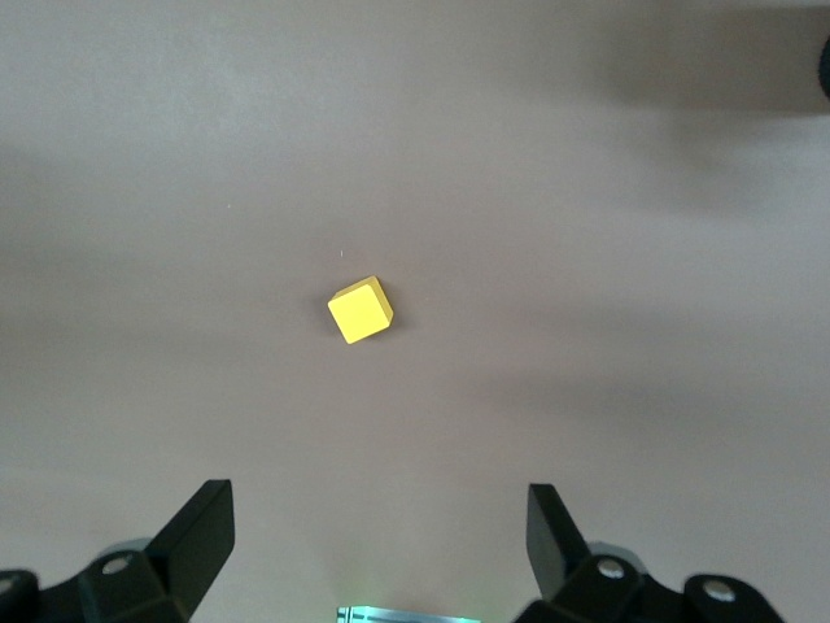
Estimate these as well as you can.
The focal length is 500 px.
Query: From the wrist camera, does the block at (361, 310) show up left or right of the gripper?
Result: left
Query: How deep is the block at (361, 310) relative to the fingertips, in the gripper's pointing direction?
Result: 357 millimeters
